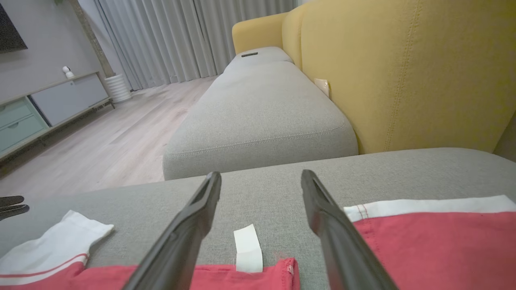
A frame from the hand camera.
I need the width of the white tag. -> 0.026 m
